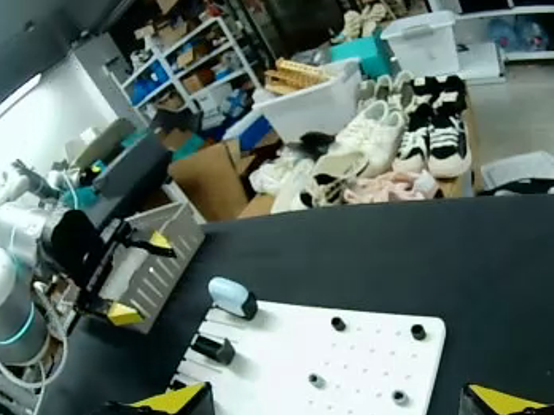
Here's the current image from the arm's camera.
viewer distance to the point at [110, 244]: 40.7 centimetres
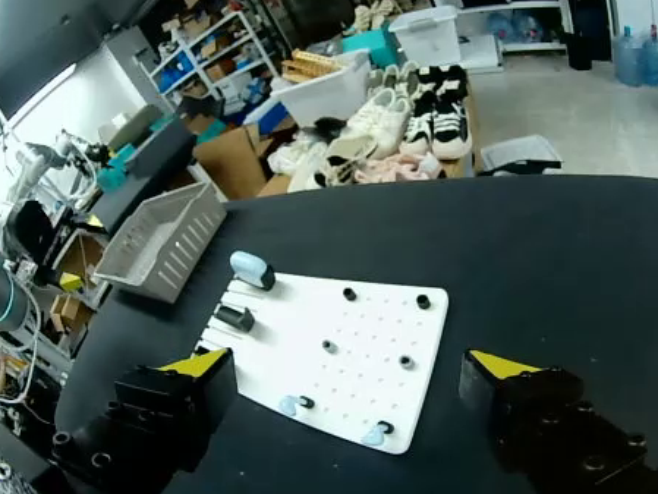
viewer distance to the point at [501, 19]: 192.0 centimetres
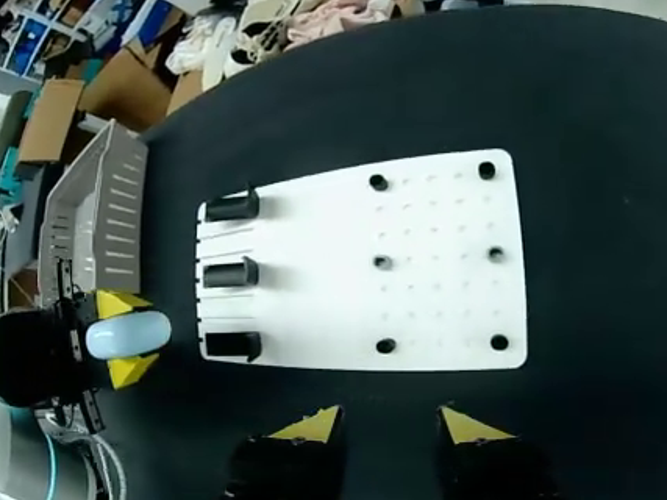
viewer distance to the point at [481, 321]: 20.4 centimetres
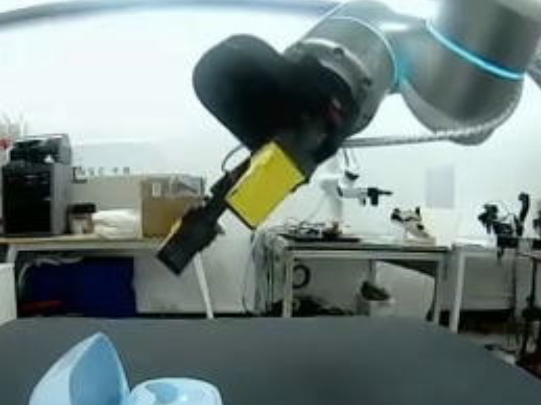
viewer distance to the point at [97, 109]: 294.1 centimetres
